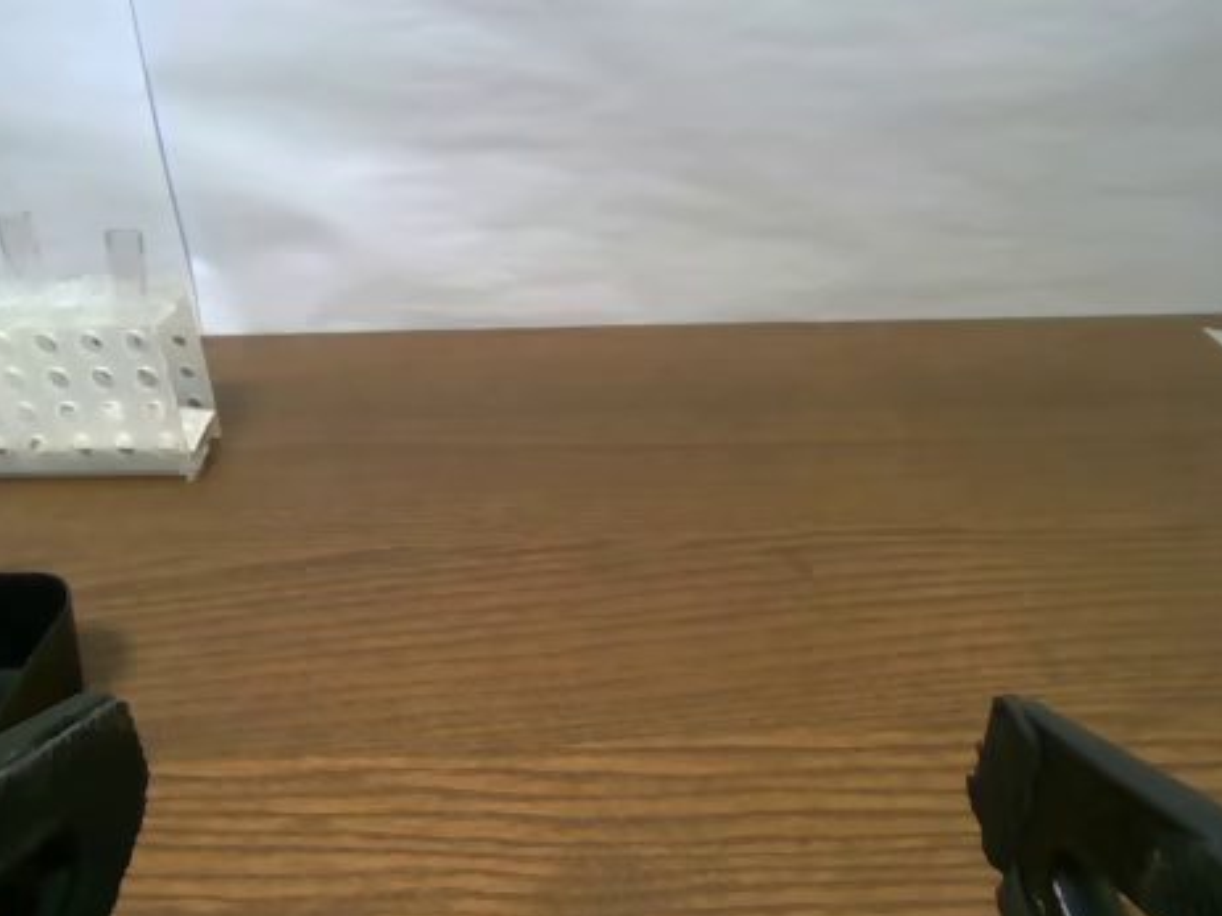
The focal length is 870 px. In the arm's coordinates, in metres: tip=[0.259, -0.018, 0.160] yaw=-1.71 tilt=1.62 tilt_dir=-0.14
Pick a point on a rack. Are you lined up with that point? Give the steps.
Rack: at (1, 384)
Spot straight below the gripper: below the picture
Gap right in the picture ~ -0.300 m
Gap up in the picture ~ 0.305 m
Picture right, in the arm's axes = (cos(yaw), sin(yaw)) = (cos(-1.71), sin(-1.71)) = (-0.139, -0.990)
Picture up, in the arm's axes = (-sin(yaw), cos(yaw)) = (0.990, -0.139)
Move = gap right * picture right + gap up * picture up = -0.300 * (-0.139, -0.990) + 0.305 * (0.990, -0.139) = (0.344, 0.255) m
Target = tip + move = (0.259, -0.018) + (0.344, 0.255) = (0.603, 0.237) m
Length of the move = sqrt(0.344**2 + 0.255**2) = 0.428 m
Lined up (within 0.02 m)? 0.428 >= 0.02, so no
